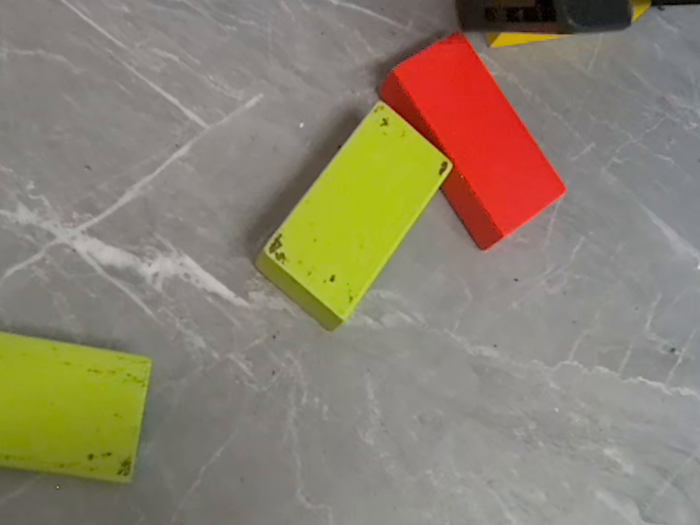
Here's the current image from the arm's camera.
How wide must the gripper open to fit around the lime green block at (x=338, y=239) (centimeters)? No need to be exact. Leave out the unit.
3
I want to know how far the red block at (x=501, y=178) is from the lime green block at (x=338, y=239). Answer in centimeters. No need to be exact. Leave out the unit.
6
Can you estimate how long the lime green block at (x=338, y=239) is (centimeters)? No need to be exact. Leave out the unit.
6
